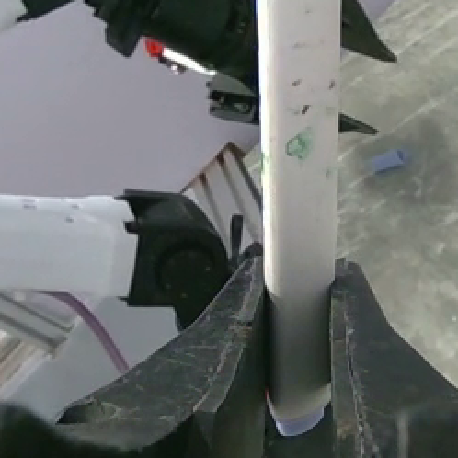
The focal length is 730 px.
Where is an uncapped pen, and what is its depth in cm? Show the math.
Pixel: (293, 83)
Edges: (260, 108), (339, 108)
Size in the image = 339 − 260 = 79 px
Real size ≈ 1.3 cm
Depth = focal length × real size ÷ size in the image = 730 × 1.3 ÷ 79 = 12.0 cm
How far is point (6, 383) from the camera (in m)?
0.868
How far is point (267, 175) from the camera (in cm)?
12.0
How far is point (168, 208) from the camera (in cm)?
51.4
